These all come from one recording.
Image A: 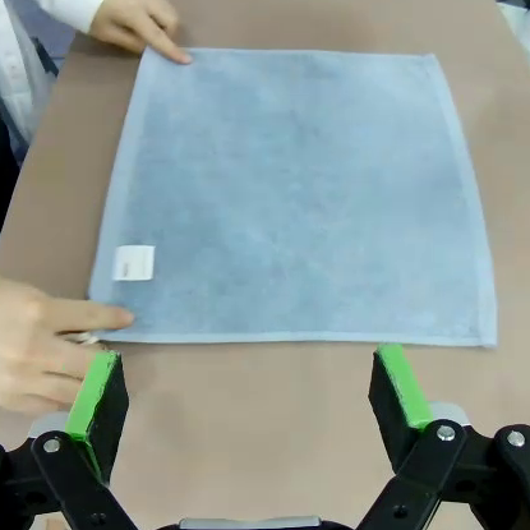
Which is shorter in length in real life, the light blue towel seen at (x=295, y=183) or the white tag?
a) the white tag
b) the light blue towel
a
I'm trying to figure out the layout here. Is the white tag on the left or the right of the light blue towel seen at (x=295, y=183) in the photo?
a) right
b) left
b
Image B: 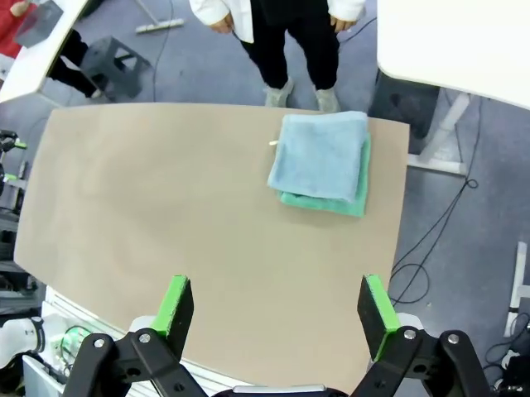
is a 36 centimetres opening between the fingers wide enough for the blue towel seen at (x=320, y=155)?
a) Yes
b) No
a
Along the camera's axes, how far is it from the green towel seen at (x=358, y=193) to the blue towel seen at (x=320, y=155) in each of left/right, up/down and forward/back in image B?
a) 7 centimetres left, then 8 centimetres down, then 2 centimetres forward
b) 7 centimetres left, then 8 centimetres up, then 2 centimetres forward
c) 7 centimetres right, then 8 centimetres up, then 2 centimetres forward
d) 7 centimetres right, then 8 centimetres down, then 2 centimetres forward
b
